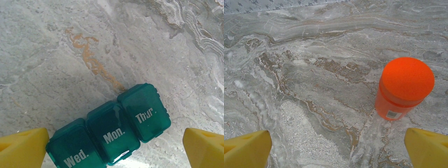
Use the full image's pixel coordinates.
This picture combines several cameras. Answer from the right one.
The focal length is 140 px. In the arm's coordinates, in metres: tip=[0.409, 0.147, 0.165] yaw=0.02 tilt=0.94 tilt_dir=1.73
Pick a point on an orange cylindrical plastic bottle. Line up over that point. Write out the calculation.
Orange cylindrical plastic bottle: at (400, 91)
Spot straight below the gripper: (355, 147)
Offset right in the image ≈ 0.058 m
Offset up in the image ≈ 0.044 m
Image right, in the arm's axes = (cos(yaw), sin(yaw)) = (cos(0.02), sin(0.02)) = (1.000, 0.020)
Image up, in the arm's axes = (-sin(yaw), cos(yaw)) = (-0.020, 1.000)
Move = offset right × image right + offset up × image up = 0.058 × (1.000, 0.020) + 0.044 × (-0.020, 1.000) = (0.057, 0.045) m
Goal = tip + move = (0.409, 0.147) + (0.057, 0.045) = (0.466, 0.192) m
Distance to move = √(0.057² + 0.045²) = 0.073 m
Lined up before the move (within 0.02 m)? 0.073 ≥ 0.02, so no
